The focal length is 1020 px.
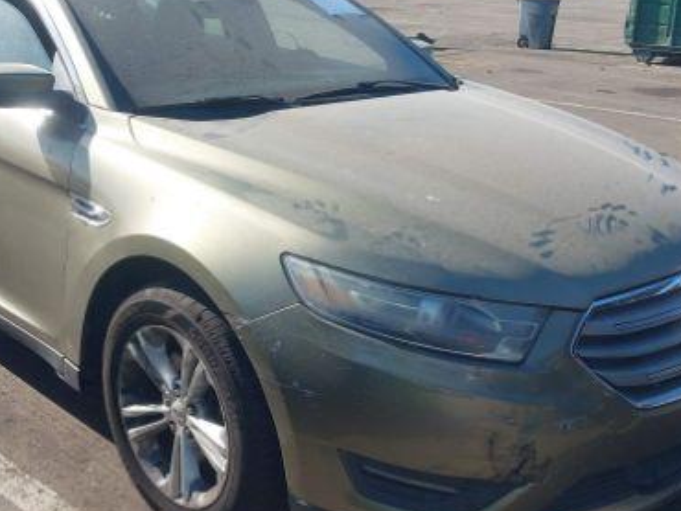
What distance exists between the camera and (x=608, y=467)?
8.85 feet

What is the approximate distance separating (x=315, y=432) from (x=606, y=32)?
69.3ft

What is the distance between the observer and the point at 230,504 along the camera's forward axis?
289 cm

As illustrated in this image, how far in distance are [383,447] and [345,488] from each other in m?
0.17

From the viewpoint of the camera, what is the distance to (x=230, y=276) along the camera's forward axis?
2.76 meters

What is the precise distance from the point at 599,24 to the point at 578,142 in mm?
21978

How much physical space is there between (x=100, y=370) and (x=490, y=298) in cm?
149

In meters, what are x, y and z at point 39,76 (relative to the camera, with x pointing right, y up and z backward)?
(-1.00, 0.60, -3.32)

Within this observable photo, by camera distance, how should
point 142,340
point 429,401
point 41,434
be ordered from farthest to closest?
point 41,434 → point 142,340 → point 429,401

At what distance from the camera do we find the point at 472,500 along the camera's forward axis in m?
2.63

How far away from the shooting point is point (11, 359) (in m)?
4.28

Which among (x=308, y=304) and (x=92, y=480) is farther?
(x=92, y=480)

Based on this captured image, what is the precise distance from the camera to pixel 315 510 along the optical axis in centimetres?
275

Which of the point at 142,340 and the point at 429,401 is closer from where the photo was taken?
the point at 429,401

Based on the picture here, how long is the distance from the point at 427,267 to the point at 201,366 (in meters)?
0.73

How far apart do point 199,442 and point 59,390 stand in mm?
1261

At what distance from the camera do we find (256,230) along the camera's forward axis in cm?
278

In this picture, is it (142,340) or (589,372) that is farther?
(142,340)

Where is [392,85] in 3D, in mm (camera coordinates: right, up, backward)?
(210, 682, -4089)

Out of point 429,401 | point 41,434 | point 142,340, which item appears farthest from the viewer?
point 41,434

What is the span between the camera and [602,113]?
11.1 meters

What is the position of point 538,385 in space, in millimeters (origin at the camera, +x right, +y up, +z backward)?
(488, -320, -2584)

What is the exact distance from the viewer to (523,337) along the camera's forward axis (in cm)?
261
